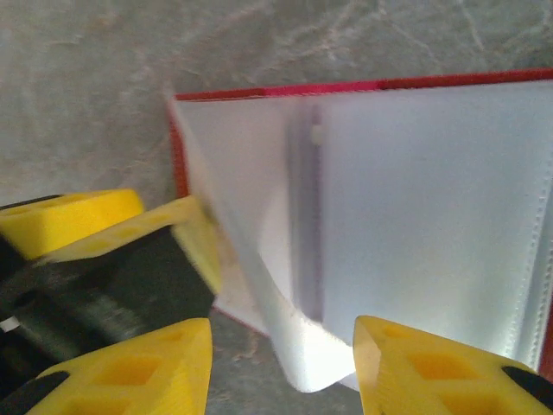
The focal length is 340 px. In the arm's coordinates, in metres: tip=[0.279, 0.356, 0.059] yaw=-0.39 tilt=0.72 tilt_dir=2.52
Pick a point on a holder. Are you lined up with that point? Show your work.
Holder: at (345, 86)
Where the gripper would land if it went straight down: (340, 285)
Offset right in the picture ≈ -0.005 m
Offset up in the picture ≈ 0.065 m
Picture right, in the arm's axes = (cos(yaw), sin(yaw)) = (cos(-0.39), sin(-0.39)) = (0.925, -0.380)
Picture up, in the arm's axes = (-sin(yaw), cos(yaw)) = (0.380, 0.925)
Move = offset right × picture right + offset up × picture up = -0.005 × (0.925, -0.380) + 0.065 × (0.380, 0.925) = (0.020, 0.062) m
New position = tip + move = (0.279, 0.356) + (0.020, 0.062) = (0.299, 0.418) m
Length of the move = √(0.020² + 0.062²) = 0.065 m
Lined up (within 0.02 m)? 0.065 ≥ 0.02, so no
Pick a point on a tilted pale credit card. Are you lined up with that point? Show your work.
Tilted pale credit card: at (324, 367)
Where the gripper would land if it went straight down: (340, 285)
Offset right in the picture ≈ -0.003 m
Offset up in the picture ≈ -0.037 m
Picture right, in the arm's axes = (cos(yaw), sin(yaw)) = (cos(-0.39), sin(-0.39)) = (0.925, -0.380)
Picture up, in the arm's axes = (-sin(yaw), cos(yaw)) = (0.380, 0.925)
Move = offset right × picture right + offset up × picture up = -0.003 × (0.925, -0.380) + (-0.037) × (0.380, 0.925) = (-0.017, -0.033) m
New position = tip + move = (0.279, 0.356) + (-0.017, -0.033) = (0.262, 0.323) m
Length of the move = √((-0.017)² + (-0.033)²) = 0.037 m
Lined up (within 0.02 m)? 0.037 ≥ 0.02, so no
